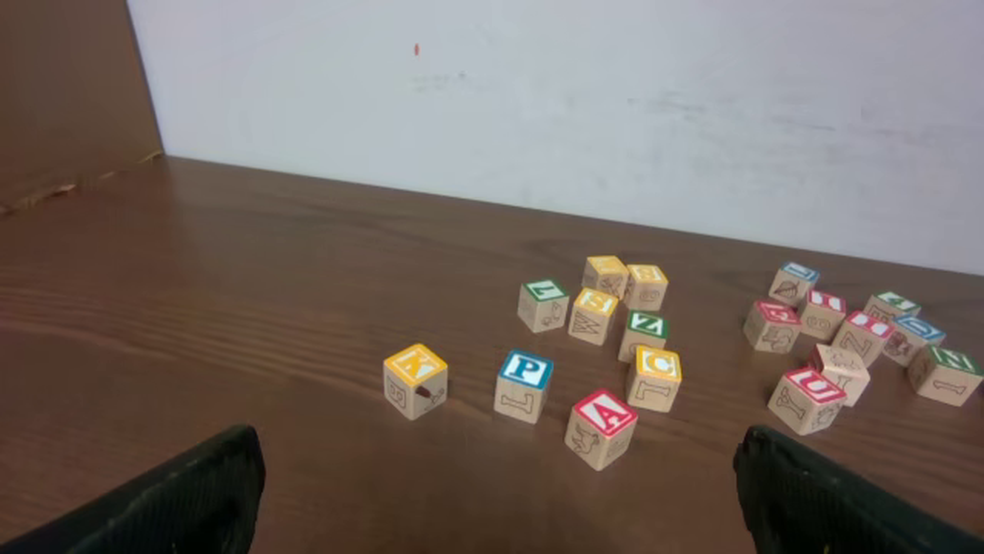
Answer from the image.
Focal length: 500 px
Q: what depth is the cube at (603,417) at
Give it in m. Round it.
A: roughly 0.29 m
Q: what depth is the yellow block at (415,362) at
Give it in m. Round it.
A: roughly 0.32 m
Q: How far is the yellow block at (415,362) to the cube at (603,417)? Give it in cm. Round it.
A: roughly 12 cm
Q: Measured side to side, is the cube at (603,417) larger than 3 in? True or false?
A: false
